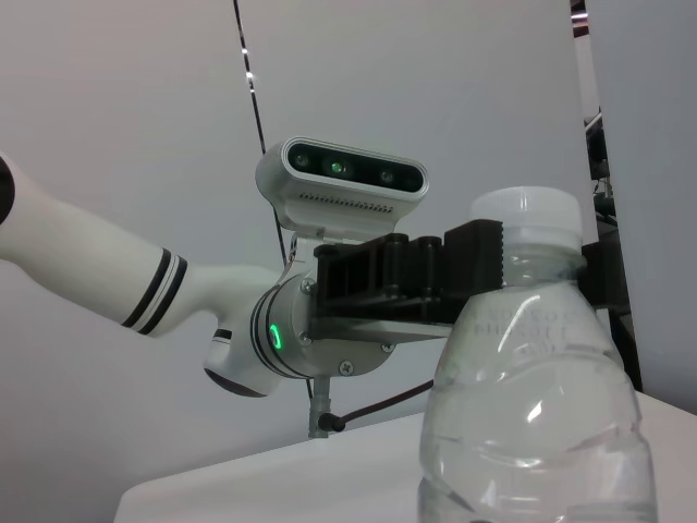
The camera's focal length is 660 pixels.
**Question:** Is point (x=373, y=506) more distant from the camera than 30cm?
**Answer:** Yes

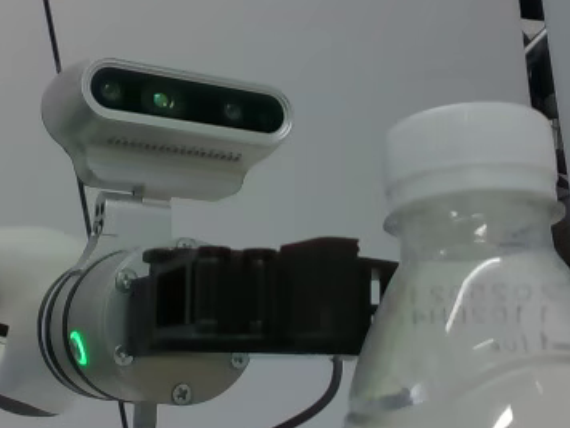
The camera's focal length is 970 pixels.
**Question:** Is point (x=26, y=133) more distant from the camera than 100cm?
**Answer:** No

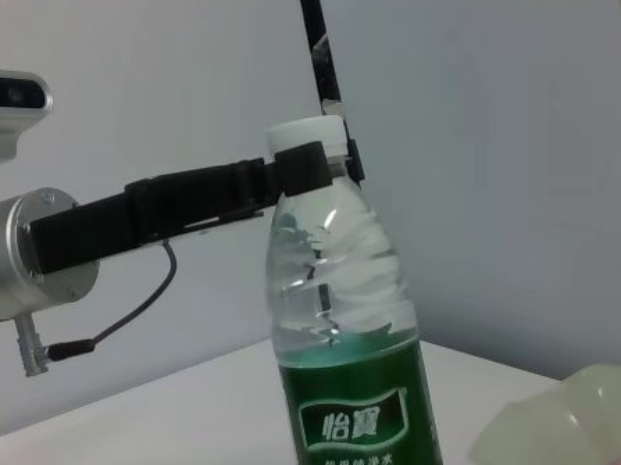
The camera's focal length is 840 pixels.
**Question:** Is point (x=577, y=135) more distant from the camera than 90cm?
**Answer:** No

